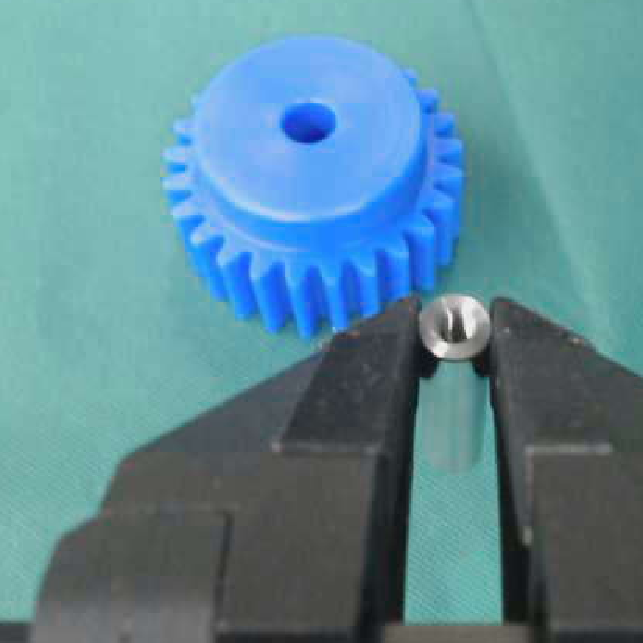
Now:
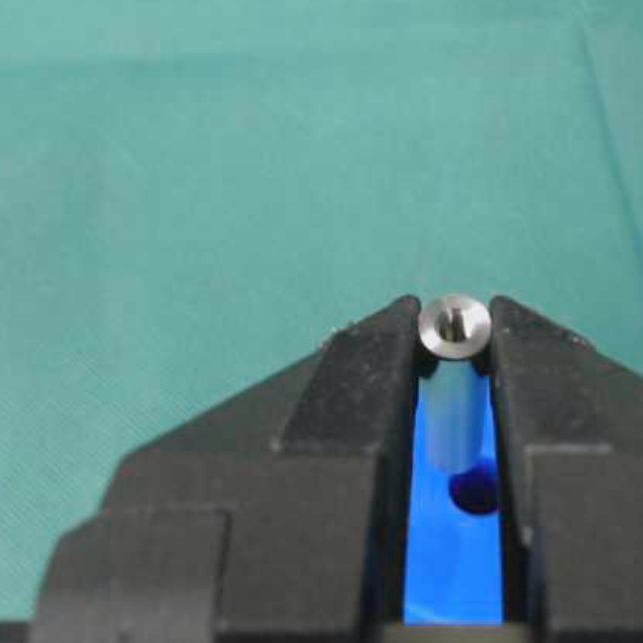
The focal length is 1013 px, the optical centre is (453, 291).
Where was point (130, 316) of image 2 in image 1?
[15, 66]
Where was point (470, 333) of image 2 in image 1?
moved
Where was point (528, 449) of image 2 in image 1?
on the gripper
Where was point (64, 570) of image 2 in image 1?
on the gripper
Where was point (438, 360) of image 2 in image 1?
moved
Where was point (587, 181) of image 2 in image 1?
out of view
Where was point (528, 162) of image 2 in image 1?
out of view
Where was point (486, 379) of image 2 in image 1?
moved
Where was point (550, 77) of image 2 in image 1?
out of view
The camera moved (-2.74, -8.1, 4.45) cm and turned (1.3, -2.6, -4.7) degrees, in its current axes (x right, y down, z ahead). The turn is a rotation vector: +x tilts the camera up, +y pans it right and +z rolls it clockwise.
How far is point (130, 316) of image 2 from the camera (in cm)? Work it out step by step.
In image 1: (15, 66)
Lens distortion: small
With the camera's turn undone = (15, 66) rotated by (-1.3, 2.6, 4.7) degrees = (89, 61)
Shift in y = 61 − 316 = -255 px
Pixels from centre = 61 − 291 = -230 px
Depth = (focal length × move down − pixels from centre × move ahead) ÷ shift = (1013 × (-8.1) − (-230) × 4.45) ÷ (-255) = (-8205.3 − (-1023.5)) ÷ (-255) = -7181.8 ÷ (-255) = 28.2 cm
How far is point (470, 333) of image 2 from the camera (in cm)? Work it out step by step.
In image 1: it moved, so can't triangulate
Estimated depth ≈ 14.0 cm
